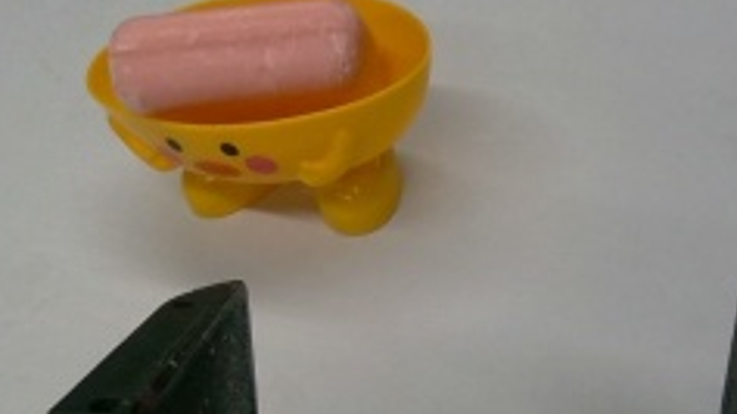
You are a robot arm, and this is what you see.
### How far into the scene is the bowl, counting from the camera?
7.6 in

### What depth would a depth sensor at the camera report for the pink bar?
7.6 in

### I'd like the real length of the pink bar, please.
2.9 in

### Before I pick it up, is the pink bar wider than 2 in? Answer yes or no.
No

